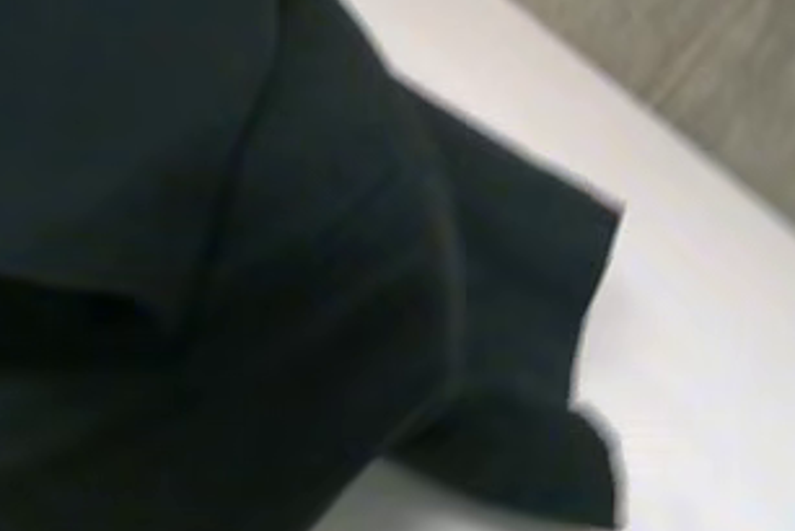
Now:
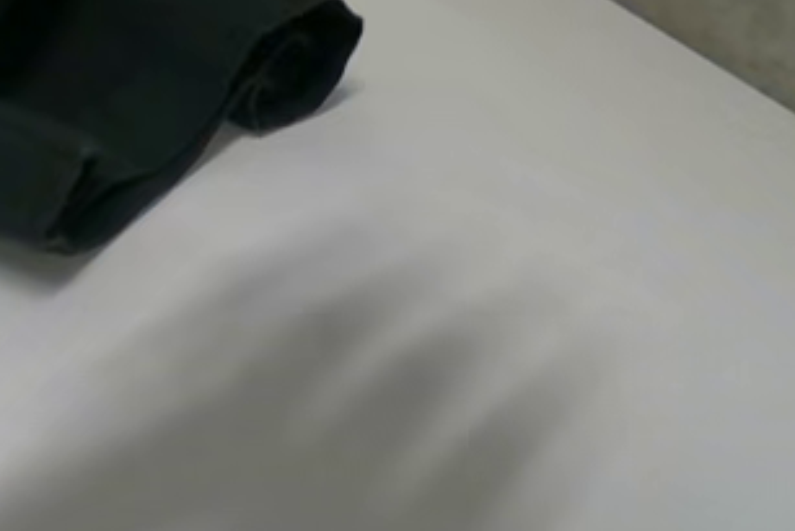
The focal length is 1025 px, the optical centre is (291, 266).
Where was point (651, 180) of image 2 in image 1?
[767, 378]
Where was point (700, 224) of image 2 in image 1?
out of view
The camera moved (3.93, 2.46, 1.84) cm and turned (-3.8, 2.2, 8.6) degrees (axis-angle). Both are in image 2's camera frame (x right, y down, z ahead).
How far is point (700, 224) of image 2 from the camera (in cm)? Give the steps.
In image 1: out of view, so can't triangulate
Depth ~ 39.9 cm
